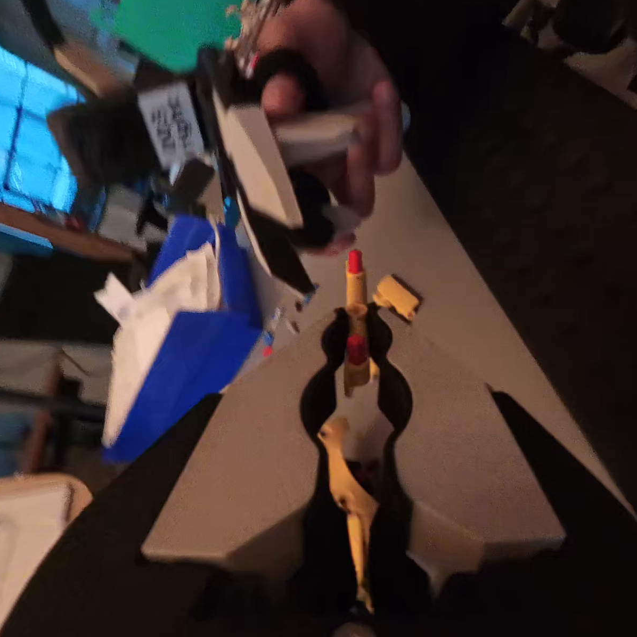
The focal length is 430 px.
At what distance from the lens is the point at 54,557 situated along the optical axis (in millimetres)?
65

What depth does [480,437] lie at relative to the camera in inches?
3.12

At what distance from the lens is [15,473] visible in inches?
134.12

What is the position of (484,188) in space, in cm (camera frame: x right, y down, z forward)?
(9.8, -7.4, 24.8)

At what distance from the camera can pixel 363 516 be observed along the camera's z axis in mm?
232

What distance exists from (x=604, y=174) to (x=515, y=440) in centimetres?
16.0

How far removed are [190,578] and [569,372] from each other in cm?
17.3

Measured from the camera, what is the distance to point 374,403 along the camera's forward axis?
0.31 metres

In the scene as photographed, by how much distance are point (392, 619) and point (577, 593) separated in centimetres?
2.7

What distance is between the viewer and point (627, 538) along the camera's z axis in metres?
0.06

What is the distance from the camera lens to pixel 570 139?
20.1 cm

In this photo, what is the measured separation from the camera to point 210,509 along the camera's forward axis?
70 millimetres

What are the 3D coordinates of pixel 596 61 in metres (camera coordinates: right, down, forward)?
(0.180, -0.163, 0.272)

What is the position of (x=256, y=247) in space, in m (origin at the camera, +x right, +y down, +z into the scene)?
(-0.029, -0.033, 0.217)

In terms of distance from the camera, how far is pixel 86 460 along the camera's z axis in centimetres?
228.5
